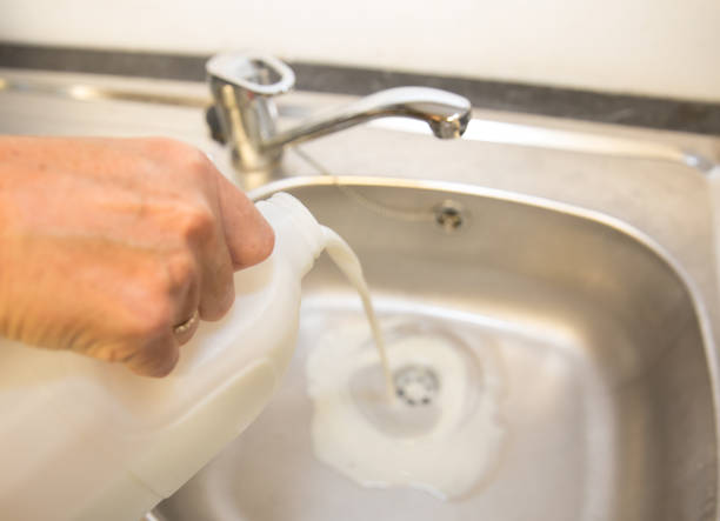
the drain strainer observed depth:
24.7 inches
the faucet lever handle distance from lens:
21.1 inches
the faucet lever handle seen at (252, 73) → the drain strainer seen at (417, 385) length:
10.9 inches
the chrome faucet distance from lens:
21.7 inches
distance from the chrome faucet seen at (274, 79) to the bottle neck seen at (293, 231):
6.2 inches
the bottle neck camera range:
17.4 inches
